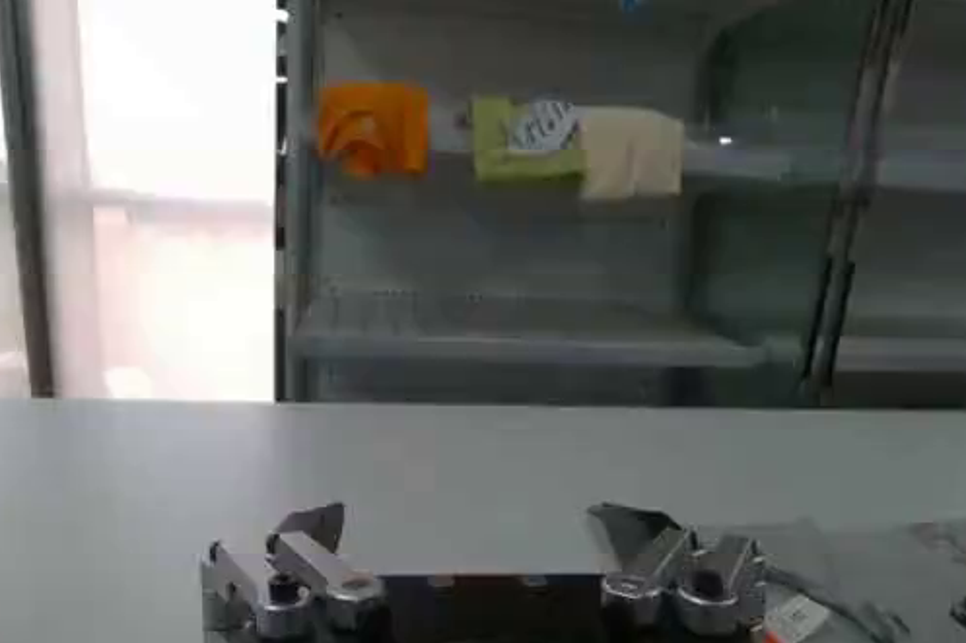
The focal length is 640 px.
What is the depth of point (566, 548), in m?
0.390
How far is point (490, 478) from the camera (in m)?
0.477
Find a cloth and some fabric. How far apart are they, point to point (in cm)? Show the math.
Cloth: at (372, 113), depth ~ 104.8 cm
Fabric: at (502, 164), depth ~ 109.4 cm
Offset across the image ~ 22.8 cm
Depth offset = 109.4 - 104.8 = 4.6 cm
Straight-line distance = sqrt(offset across the image**2 + depth offset**2) = sqrt(22.8**2 + 4.6**2) = 23.3 cm
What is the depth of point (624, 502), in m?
0.455
